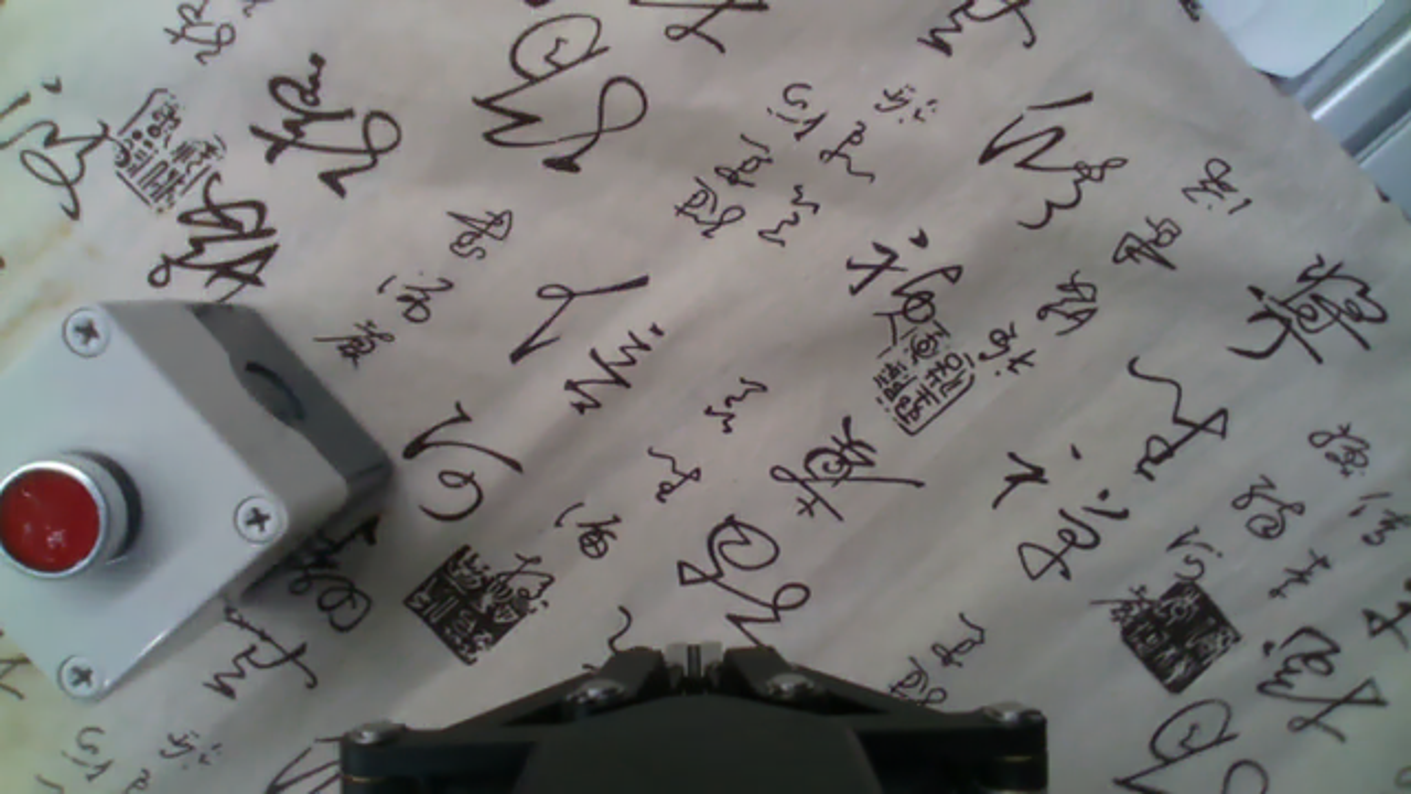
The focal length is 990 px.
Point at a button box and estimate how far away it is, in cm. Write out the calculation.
Location: (153, 497)
Endpoints: (50, 346), (233, 590)
Span in pixels = √((233 - 50)² + (590 - 346)²) = 305 px
Physical span ≈ 7.1 cm
Distance from the camera = focal length × physical span / span in pixels = 990 × 7.1 / 305 = 23.0 cm
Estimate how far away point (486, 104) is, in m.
0.305
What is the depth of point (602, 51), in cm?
30.3
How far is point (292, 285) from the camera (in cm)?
31.5
